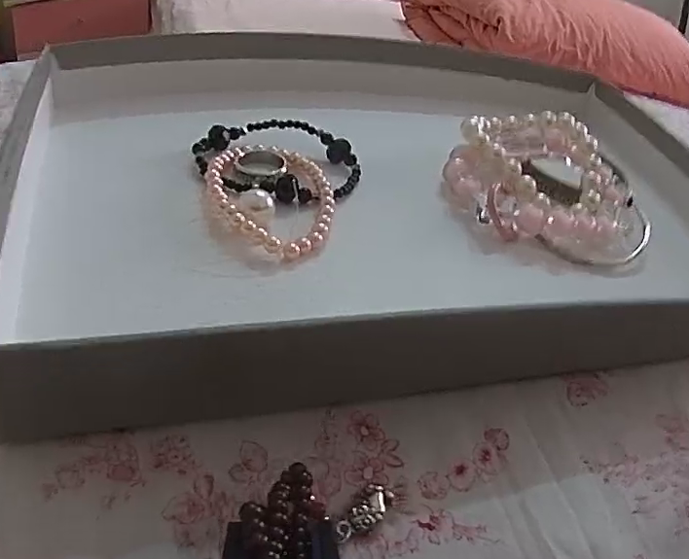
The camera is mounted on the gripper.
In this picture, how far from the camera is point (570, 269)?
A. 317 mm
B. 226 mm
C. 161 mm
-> B
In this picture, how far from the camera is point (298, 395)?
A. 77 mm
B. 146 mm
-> B
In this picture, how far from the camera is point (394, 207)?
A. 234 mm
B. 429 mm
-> A
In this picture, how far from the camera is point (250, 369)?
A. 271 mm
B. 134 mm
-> B
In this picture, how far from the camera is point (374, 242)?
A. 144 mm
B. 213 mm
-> B
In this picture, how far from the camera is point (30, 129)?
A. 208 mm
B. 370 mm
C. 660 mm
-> A
